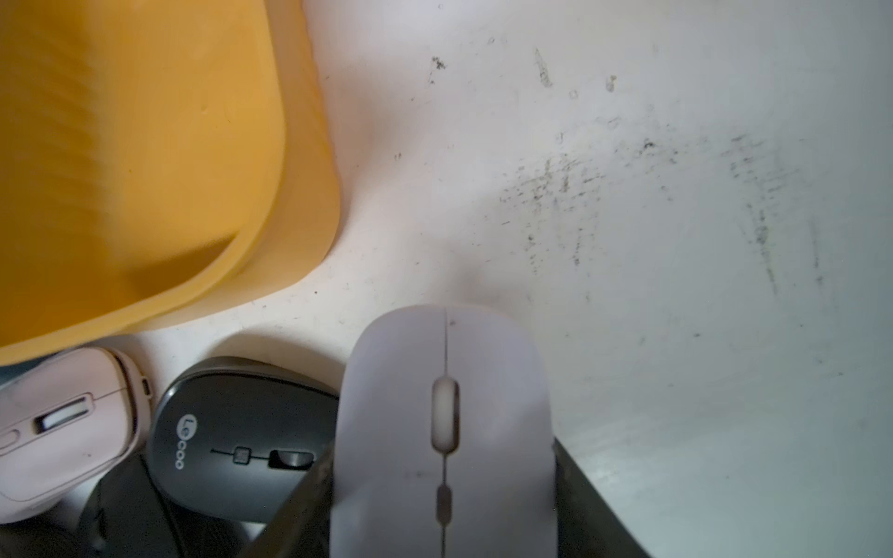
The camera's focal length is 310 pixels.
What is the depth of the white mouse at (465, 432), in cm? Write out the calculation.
Physical size ~ 5.4 cm
Endpoints: (336, 432), (552, 432)
Size in pixels = 552 - 336 = 216 px
Distance = focal length * physical size / size in pixels = 310 * 5.4 / 216 = 7.8 cm
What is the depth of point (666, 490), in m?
0.129
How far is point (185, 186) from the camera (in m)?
0.177
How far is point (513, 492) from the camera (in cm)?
7.3
